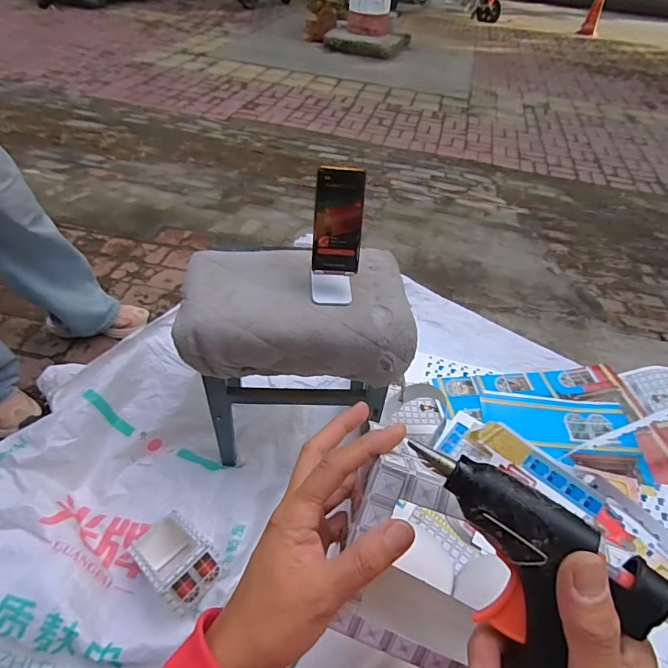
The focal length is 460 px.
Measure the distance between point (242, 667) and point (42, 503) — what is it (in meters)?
0.80

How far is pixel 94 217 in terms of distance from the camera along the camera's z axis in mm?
1578

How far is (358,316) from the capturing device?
2.387 ft

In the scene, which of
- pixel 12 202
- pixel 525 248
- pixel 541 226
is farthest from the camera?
pixel 541 226

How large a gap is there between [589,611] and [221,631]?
0.621 ft

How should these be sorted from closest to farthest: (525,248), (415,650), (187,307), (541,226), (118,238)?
(415,650) → (187,307) → (118,238) → (525,248) → (541,226)

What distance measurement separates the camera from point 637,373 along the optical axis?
1141 mm

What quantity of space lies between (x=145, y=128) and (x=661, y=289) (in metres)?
2.41

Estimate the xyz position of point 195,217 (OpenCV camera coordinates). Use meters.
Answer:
(-0.498, -0.417, 1.643)

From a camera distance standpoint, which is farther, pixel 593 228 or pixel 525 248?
pixel 593 228

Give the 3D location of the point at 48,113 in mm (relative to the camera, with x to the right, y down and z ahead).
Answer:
(-1430, -1105, 2295)

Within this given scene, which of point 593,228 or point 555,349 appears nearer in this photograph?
point 555,349

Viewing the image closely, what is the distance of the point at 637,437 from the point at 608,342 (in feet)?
1.17

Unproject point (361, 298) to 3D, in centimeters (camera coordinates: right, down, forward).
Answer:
(4.5, -5.8, 74.4)

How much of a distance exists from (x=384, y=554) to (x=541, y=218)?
7.159ft

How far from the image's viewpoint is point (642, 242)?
1927 millimetres

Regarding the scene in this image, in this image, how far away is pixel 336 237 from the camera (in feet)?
2.28

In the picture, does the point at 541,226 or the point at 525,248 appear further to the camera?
the point at 541,226

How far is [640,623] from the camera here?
191 millimetres

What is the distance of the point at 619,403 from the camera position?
111.3 centimetres

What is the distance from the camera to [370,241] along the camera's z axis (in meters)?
1.64

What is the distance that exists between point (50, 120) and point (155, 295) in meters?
1.53

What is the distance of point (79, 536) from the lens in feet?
2.78
